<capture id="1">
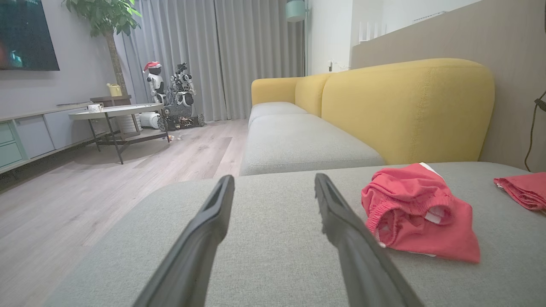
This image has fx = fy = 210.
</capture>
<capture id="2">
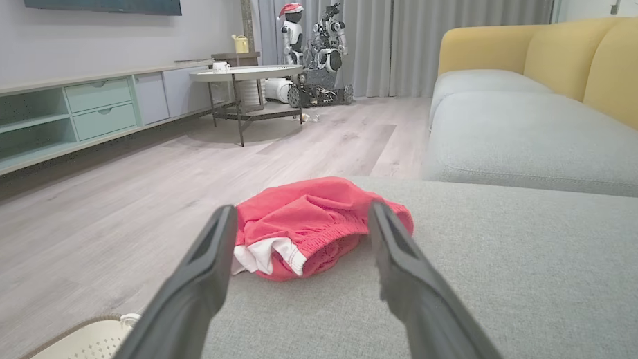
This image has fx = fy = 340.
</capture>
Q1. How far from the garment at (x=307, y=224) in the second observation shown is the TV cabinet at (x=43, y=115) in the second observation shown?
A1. 1.92 metres

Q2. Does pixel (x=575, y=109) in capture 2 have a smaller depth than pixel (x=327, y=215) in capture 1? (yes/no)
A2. no

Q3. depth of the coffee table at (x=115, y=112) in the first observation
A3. 1.71 metres

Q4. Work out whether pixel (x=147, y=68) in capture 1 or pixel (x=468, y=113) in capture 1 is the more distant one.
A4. pixel (x=147, y=68) in capture 1

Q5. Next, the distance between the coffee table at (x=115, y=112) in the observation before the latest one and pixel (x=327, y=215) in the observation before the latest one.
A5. 2.15 metres

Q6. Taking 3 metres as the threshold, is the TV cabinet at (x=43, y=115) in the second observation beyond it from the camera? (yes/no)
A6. no

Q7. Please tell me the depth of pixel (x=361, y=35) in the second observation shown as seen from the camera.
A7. 3.72 metres

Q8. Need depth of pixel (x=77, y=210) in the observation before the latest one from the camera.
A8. 1.13 metres

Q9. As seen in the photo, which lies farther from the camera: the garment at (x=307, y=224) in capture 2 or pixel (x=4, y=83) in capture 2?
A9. pixel (x=4, y=83) in capture 2

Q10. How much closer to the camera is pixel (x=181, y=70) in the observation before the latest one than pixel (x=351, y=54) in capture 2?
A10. 0.58 metres

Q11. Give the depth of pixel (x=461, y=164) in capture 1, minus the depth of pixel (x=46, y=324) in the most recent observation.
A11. -0.16 metres

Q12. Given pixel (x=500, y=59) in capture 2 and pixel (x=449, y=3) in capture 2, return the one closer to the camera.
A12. pixel (x=500, y=59) in capture 2

